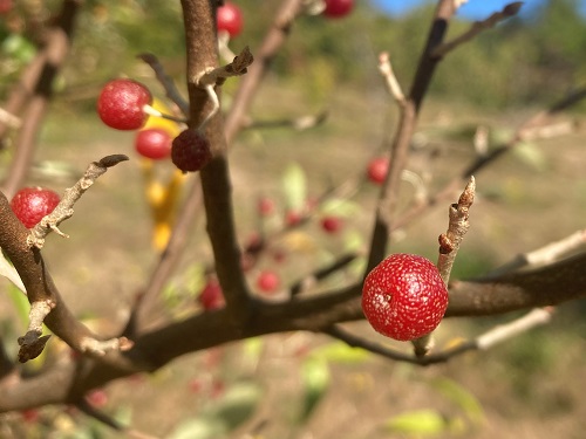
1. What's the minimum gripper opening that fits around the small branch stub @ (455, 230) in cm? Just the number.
0.2
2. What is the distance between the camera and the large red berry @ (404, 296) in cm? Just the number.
9.9
